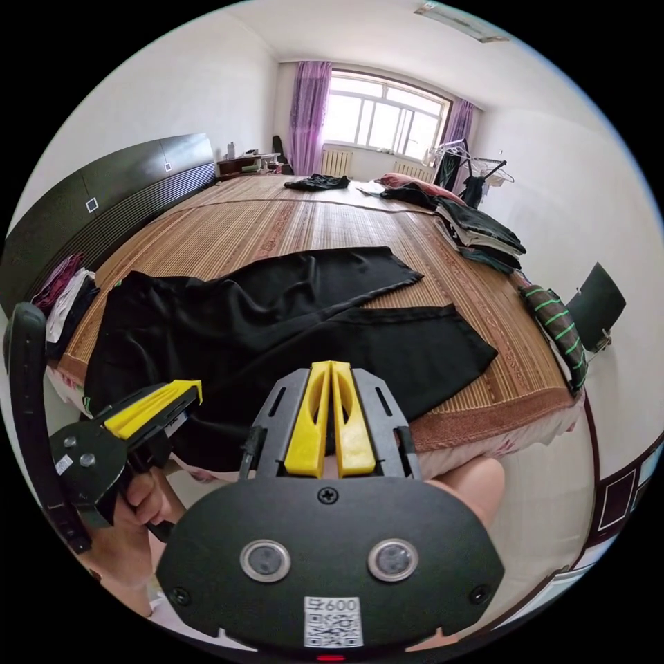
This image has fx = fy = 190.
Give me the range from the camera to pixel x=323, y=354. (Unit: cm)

31.3

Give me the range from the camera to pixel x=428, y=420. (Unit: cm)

26.6

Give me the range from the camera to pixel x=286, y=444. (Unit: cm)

6.3

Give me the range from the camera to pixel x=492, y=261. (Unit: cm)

61.2

